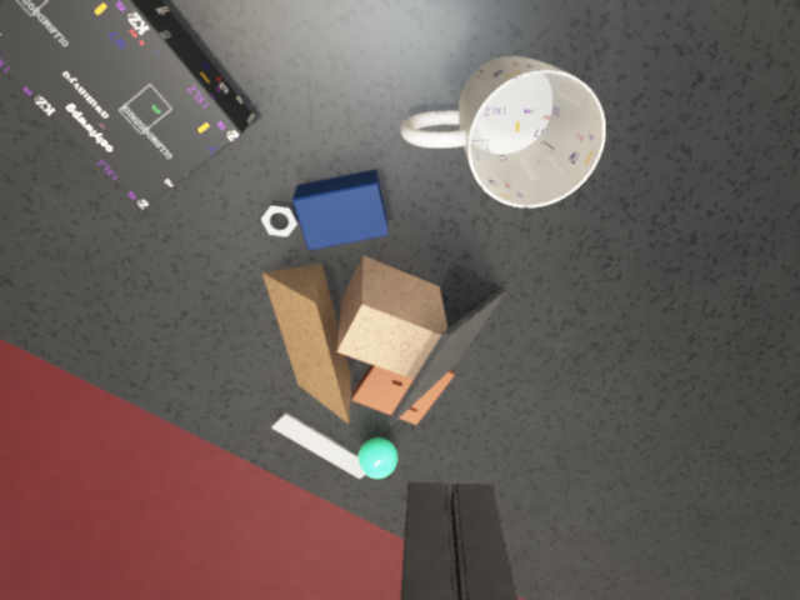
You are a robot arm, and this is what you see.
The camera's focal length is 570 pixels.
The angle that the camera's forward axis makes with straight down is 32 degrees.
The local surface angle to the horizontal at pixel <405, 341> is 0 degrees.
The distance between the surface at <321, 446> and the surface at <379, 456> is 2.8 in.
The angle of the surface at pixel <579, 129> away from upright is 3 degrees.
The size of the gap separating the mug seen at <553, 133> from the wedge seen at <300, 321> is 5.8 in.
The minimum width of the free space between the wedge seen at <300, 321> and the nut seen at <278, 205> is 1.5 in.
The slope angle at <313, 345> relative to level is 51 degrees.
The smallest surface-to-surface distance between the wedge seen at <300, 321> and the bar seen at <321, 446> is 1.6 in.
